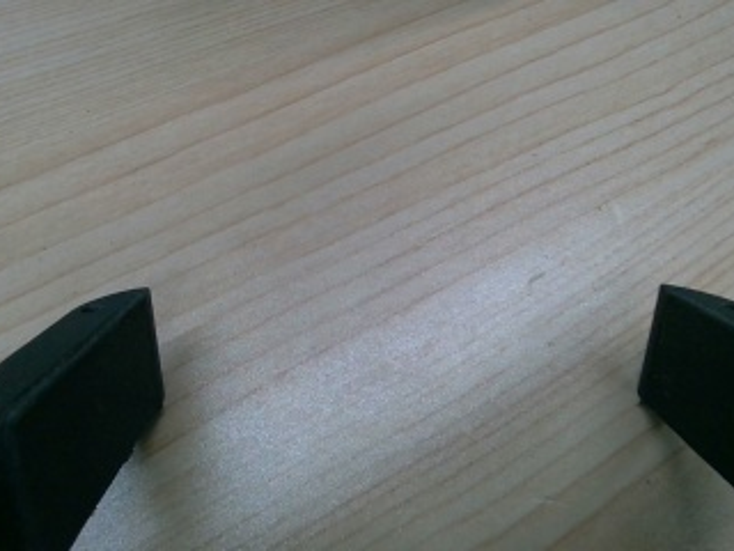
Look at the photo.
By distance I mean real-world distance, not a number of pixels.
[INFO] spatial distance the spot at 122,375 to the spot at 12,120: 85 millimetres.
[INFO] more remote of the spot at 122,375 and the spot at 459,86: The spot at 459,86.
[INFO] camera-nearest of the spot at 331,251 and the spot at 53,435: The spot at 53,435.
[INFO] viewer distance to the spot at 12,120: 113 millimetres.
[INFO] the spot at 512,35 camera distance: 134 millimetres.
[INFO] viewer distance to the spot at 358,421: 84 millimetres.
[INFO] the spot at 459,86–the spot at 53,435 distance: 111 millimetres.
